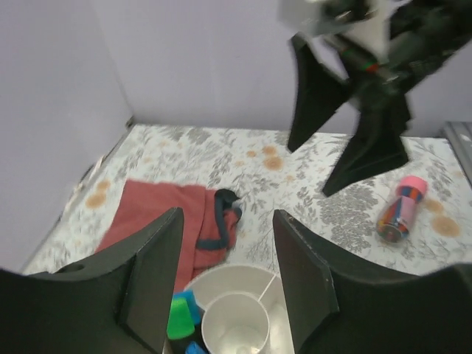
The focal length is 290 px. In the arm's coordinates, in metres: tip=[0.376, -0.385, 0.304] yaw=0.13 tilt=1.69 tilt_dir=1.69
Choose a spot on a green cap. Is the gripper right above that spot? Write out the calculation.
Green cap: pixel (181, 326)
Where the gripper would land: (248, 330)
Gap right in the image ≈ -0.065 m
Gap up in the image ≈ 0.006 m
Image right, in the arm's axes = (cos(yaw), sin(yaw)) = (cos(0.13), sin(0.13)) = (0.992, 0.130)
Image up, in the arm's axes = (-sin(yaw), cos(yaw)) = (-0.130, 0.992)
Move = gap right × image right + gap up × image up = -0.065 × (0.992, 0.130) + 0.006 × (-0.130, 0.992) = (-0.065, -0.002) m
New position = tip + move = (0.376, -0.385) + (-0.065, -0.002) = (0.311, -0.387) m
Length of the move = √((-0.065)² + (-0.002)²) = 0.065 m
Lined up (within 0.02 m)? 0.065 ≥ 0.02, so no
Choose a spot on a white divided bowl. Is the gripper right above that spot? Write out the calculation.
White divided bowl: pixel (220, 280)
Where the gripper would land: (248, 330)
Gap right in the image ≈ -0.033 m
Gap up in the image ≈ 0.066 m
Image right, in the arm's axes = (cos(yaw), sin(yaw)) = (cos(0.13), sin(0.13)) = (0.992, 0.130)
Image up, in the arm's axes = (-sin(yaw), cos(yaw)) = (-0.130, 0.992)
Move = gap right × image right + gap up × image up = -0.033 × (0.992, 0.130) + 0.066 × (-0.130, 0.992) = (-0.041, 0.061) m
New position = tip + move = (0.376, -0.385) + (-0.041, 0.061) = (0.335, -0.324) m
Length of the move = √((-0.041)² + 0.061²) = 0.073 m
Lined up (within 0.02 m)? 0.073 ≥ 0.02, so no
